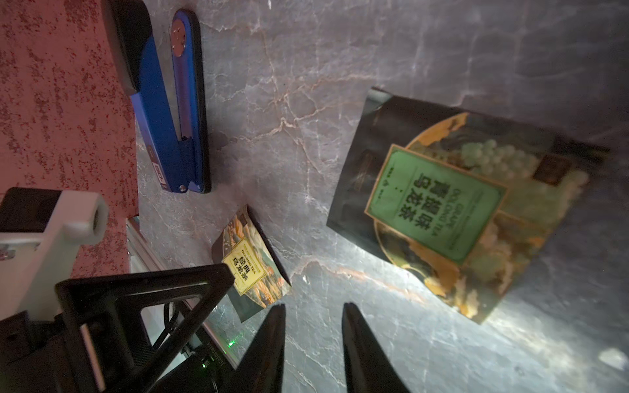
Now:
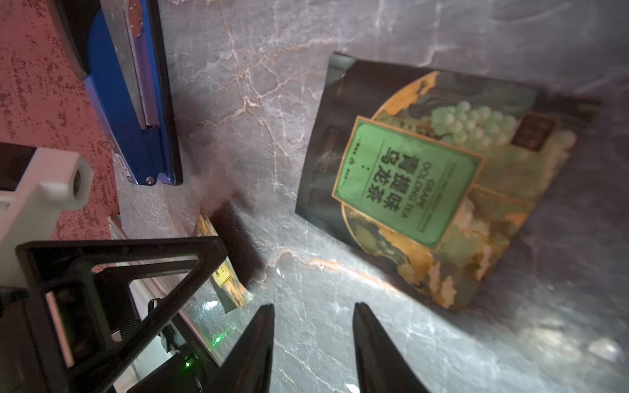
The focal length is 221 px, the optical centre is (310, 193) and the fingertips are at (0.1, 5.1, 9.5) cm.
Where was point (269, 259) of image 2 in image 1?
[295, 267]
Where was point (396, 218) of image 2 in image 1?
[426, 236]
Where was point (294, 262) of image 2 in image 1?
[321, 271]
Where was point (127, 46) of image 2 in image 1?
[169, 65]
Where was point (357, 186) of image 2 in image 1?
[390, 205]
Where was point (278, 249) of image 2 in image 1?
[306, 258]
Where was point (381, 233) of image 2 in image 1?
[411, 249]
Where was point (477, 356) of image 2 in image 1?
[497, 362]
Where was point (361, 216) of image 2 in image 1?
[393, 232]
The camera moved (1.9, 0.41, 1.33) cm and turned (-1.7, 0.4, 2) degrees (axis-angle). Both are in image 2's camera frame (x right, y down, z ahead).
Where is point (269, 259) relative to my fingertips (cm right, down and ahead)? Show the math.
Match in image 1: (295, 267)
Lens distortion: small
With the camera's turn undone = (295, 267) rotated by (1.7, -0.4, -2) degrees = (296, 260)
Disparity in x = 296 − 269 = 27 px
Pixels from centre = 296 − 310 = -14 px
Depth = (focal length × move right − pixels from centre × move ahead) / disparity = (221 × 1.9 − (-14) × 1.33) / 27 = (419.9 − (-18.62)) / 27 = 438.52 / 27 = 16.2 cm
Right of the camera ≈ -3.0 cm
Down from the camera ≈ 4.6 cm
From the fingertips = (right, down, depth) − fingertips = (-3.0, 4.6, 16.2) − (0.1, 5.1, 9.5) = (-3.1, -0.5, 6.7) cm
Between the fingers? no
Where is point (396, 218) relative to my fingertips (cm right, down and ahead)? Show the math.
Match in image 1: (426, 236)
Lens distortion: small
With the camera's turn undone = (426, 236) rotated by (1.7, -0.4, -2) degrees = (425, 225)
Disparity in x = 425 − 396 = 29 px
Pixels from centre = 425 − 310 = 115 px
Depth = (focal length × move right − pixels from centre × move ahead) / disparity = (221 × 1.9 − 115 × 1.33) / 29 = (419.9 − 152.95) / 29 = 266.95 / 29 = 9.2 cm
Right of the camera = (x − centre x) × depth / focal length = (396 − 310) × 9.2 / 221 = 3.6 cm
Down from the camera = (y − centre y) × depth / focal length = (218 − 193) × 9.2 / 221 = 1.0 cm
From the fingertips = (right, down, depth) − fingertips = (3.6, 1.0, 9.2) − (0.1, 5.1, 9.5) = (3.5, -4.1, -0.3) cm
Between the fingers? no
